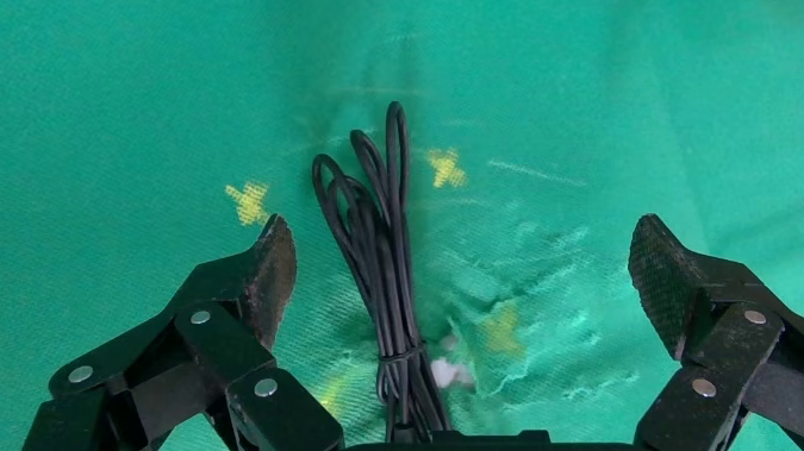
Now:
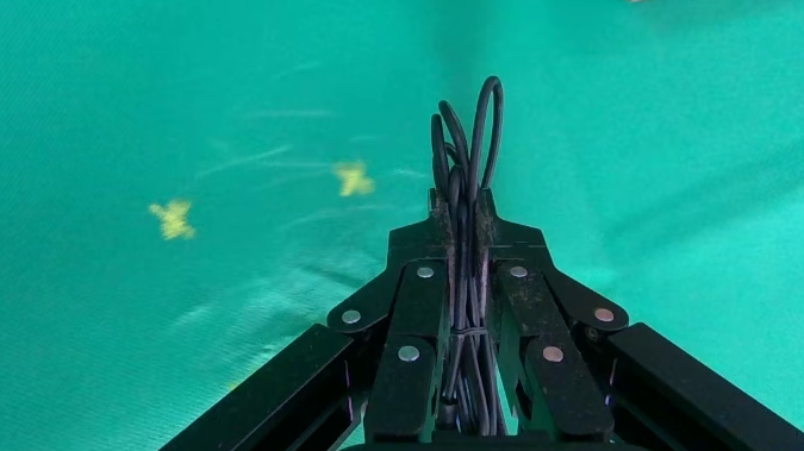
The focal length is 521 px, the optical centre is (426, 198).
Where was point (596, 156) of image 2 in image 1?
[708, 157]
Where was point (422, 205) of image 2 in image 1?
[518, 202]
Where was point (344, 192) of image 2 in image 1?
[437, 182]
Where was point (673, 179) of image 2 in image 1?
[791, 187]
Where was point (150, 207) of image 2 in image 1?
[226, 189]
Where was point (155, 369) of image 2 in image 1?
hidden
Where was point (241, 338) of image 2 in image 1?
[317, 339]
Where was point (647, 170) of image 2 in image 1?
[763, 176]
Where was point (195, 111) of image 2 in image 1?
[279, 84]
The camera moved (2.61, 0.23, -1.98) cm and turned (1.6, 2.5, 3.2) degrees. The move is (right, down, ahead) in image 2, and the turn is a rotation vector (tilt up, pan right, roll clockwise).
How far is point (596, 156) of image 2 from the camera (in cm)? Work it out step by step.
In image 1: (708, 157)
Lens distortion: small
Without the rotation = (708, 157) rotated by (-1.6, -2.5, -3.2) degrees = (676, 158)
Disparity in x = 676 − 596 = 80 px
Pixels from centre = 676 − 426 = 250 px
Depth = (focal length × move right − pixels from centre × move ahead) ÷ disparity = (521 × 2.61 − 250 × (-1.98)) ÷ 80 = (1359.81 − (-495)) ÷ 80 = 1854.81 ÷ 80 = 23.2 cm
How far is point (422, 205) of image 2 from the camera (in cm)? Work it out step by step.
In image 1: (518, 202)
Lens distortion: small
Without the rotation = (518, 202) rotated by (-1.6, -2.5, -3.2) degrees = (495, 212)
Disparity in x = 495 − 422 = 73 px
Pixels from centre = 495 − 426 = 69 px
Depth = (focal length × move right − pixels from centre × move ahead) ÷ disparity = (521 × 2.61 − 69 × (-1.98)) ÷ 73 = (1359.81 − (-136.62)) ÷ 73 = 1496.43 ÷ 73 = 20.5 cm
